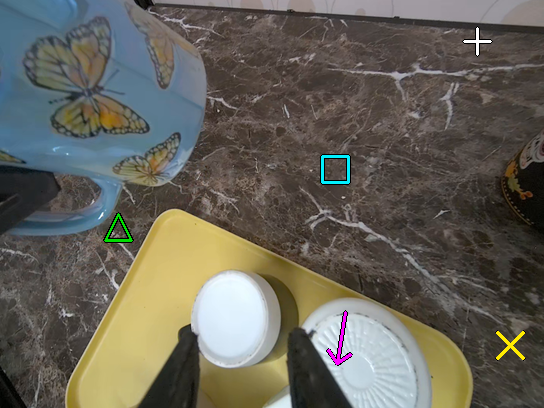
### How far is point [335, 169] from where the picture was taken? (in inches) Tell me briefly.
Around 13.8 inches.

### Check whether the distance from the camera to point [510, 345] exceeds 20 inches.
Nope.

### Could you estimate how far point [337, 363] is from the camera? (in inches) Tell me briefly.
Looks like 7.8 inches.

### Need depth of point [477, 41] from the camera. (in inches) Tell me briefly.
Estimated at 14.9 inches.

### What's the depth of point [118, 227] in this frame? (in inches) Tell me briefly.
Roughly 15.3 inches from the viewpoint.

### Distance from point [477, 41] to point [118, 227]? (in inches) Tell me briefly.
Just about 22.7 inches.

